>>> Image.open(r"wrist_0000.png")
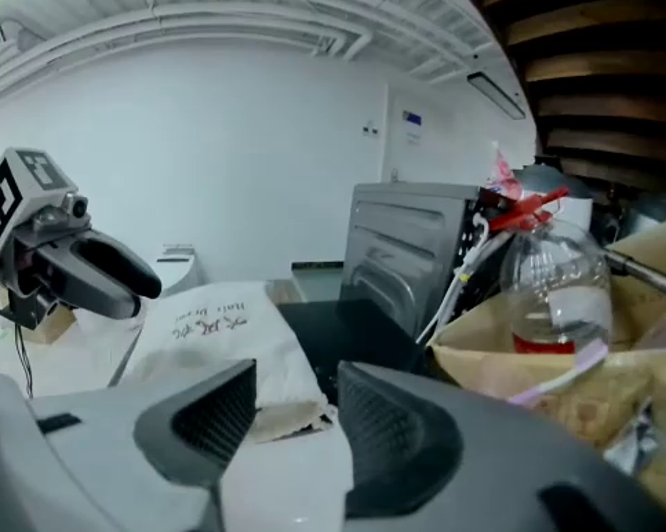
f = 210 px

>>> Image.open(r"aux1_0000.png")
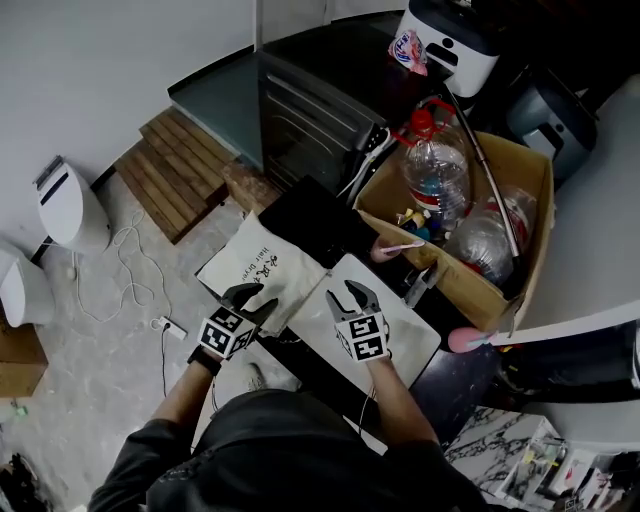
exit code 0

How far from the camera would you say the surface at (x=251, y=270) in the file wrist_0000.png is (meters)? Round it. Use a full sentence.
Looking through the camera, the surface at (x=251, y=270) in the file wrist_0000.png is about 2.0 meters away.
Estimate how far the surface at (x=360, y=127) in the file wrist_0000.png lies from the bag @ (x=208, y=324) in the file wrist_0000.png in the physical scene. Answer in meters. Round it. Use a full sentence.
From the bag @ (x=208, y=324) in the file wrist_0000.png to the surface at (x=360, y=127) in the file wrist_0000.png it is 2.2 meters.
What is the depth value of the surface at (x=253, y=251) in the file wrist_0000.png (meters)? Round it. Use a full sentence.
The depth of the surface at (x=253, y=251) in the file wrist_0000.png is 1.9 meters.
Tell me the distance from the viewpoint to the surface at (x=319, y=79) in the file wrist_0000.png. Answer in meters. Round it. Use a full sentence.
The surface at (x=319, y=79) in the file wrist_0000.png is at a depth of 1.5 meters.
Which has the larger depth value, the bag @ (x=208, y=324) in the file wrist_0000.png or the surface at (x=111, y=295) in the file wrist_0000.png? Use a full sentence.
Between the bag @ (x=208, y=324) in the file wrist_0000.png and the surface at (x=111, y=295) in the file wrist_0000.png, the object deeper in the scene is the bag @ (x=208, y=324) in the file wrist_0000.png.
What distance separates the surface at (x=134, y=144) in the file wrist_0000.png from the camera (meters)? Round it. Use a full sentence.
The distance from the camera to the surface at (x=134, y=144) in the file wrist_0000.png is 1.2 meters.
